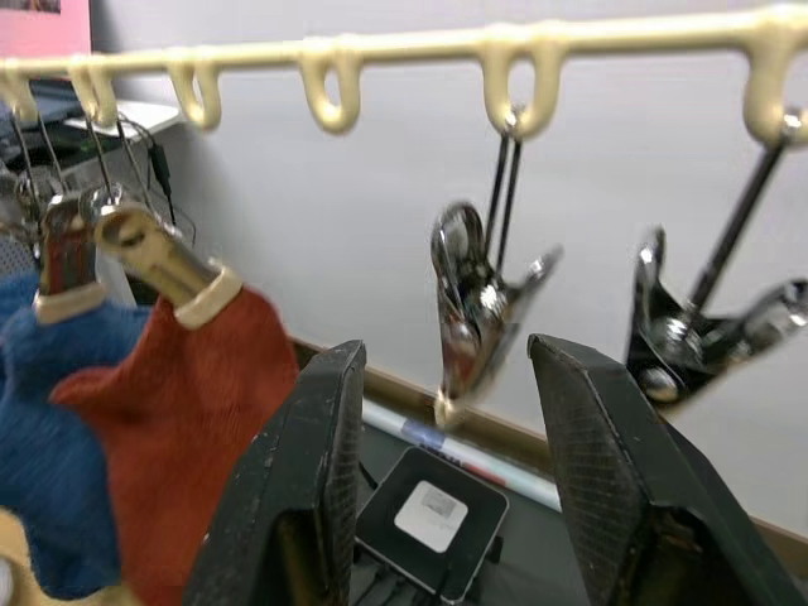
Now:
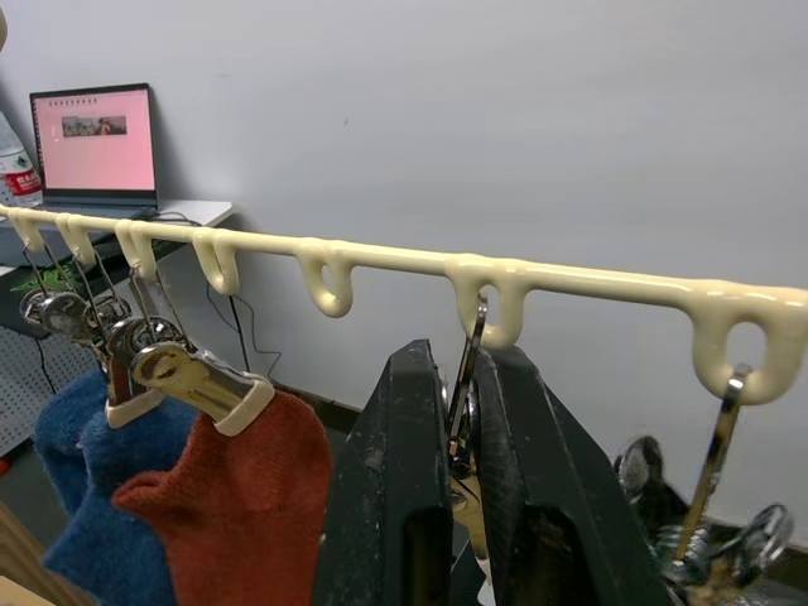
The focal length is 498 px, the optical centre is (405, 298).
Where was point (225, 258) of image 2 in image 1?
moved
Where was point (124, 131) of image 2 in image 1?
[57, 10]
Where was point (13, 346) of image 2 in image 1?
out of view
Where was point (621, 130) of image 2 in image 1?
[586, 76]
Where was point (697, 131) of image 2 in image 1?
[657, 86]
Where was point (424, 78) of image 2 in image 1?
out of view
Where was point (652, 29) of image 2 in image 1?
out of view
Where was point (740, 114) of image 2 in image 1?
[699, 73]
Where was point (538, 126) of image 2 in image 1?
hidden
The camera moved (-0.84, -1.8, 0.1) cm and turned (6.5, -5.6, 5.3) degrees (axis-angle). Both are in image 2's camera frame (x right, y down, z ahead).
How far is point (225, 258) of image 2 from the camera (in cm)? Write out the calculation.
In image 1: it moved, so can't triangulate
Depth by eye ≈ 11.7 cm
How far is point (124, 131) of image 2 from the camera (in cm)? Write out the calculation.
In image 1: (57, 10)
Lens distortion: small
Without the rotation = (57, 10) rotated by (-6.5, 5.6, -5.3) degrees = (121, 122)
Disparity in y = 122 - 131 = -9 px, too small to triangulate
Depth by eye ≈ 94.3 cm
